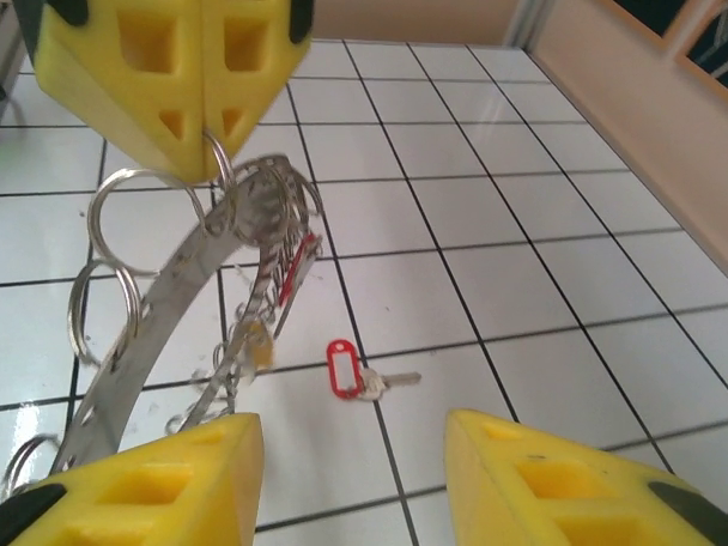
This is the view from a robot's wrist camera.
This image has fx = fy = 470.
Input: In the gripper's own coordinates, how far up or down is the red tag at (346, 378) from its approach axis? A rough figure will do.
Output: down: 16 centimeters
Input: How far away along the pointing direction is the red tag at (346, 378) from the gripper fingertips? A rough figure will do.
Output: 20 centimeters
